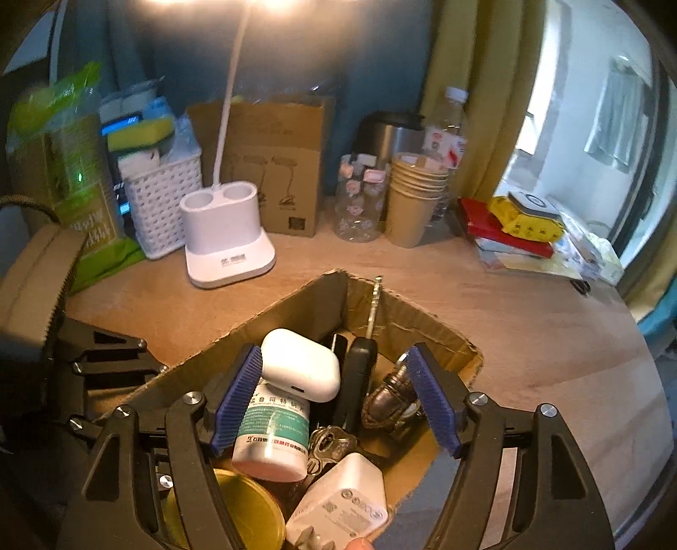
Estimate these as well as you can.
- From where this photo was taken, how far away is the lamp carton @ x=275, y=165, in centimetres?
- It's about 27.8 cm away.
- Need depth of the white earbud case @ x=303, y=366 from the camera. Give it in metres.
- Around 0.144 m.
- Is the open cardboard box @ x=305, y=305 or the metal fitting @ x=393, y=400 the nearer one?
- The closer one is the metal fitting.
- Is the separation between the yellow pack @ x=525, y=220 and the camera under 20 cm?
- No.
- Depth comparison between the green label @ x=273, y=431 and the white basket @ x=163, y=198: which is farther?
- The white basket.
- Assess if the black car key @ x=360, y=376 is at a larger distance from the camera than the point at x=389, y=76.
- No.
